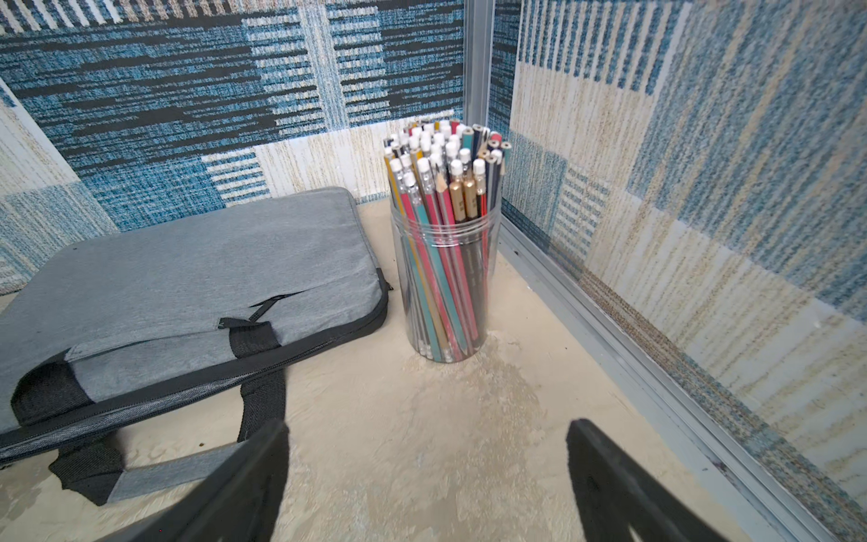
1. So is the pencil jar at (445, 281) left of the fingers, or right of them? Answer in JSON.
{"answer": "right"}
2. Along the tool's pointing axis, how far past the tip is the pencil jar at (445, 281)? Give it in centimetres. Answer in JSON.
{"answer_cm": 14.3}
